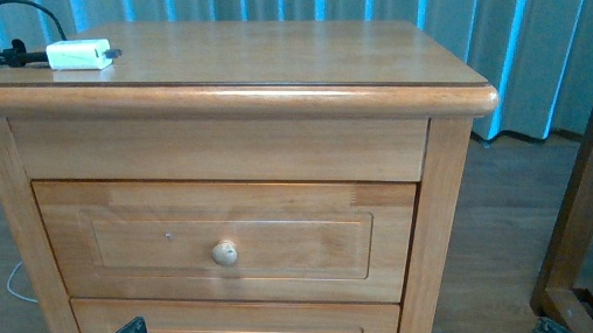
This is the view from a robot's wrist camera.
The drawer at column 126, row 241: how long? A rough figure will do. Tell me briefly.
Probably 37 centimetres.
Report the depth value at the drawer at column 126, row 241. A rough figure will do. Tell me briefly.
Roughly 48 centimetres from the viewpoint.
